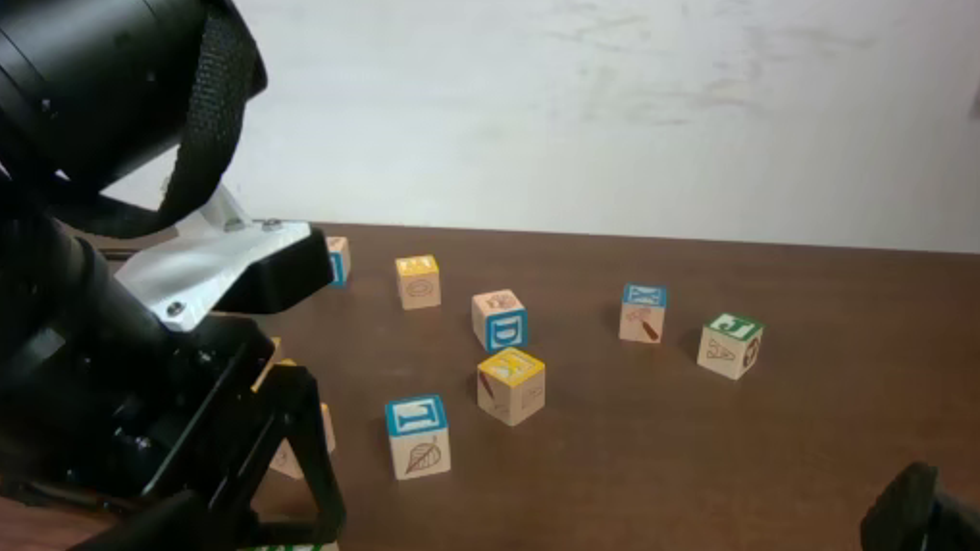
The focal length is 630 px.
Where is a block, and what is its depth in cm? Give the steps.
Location: (513, 370)
Edge pixels: (510, 349), (510, 424)
Size in the image = 424 - 349 = 75 px
True size: about 4.5 cm
Depth = focal length * true size / size in the image = 630 * 4.5 / 75 = 37.8 cm
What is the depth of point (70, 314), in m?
0.167
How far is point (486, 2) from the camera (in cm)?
53.0
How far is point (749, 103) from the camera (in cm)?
55.0
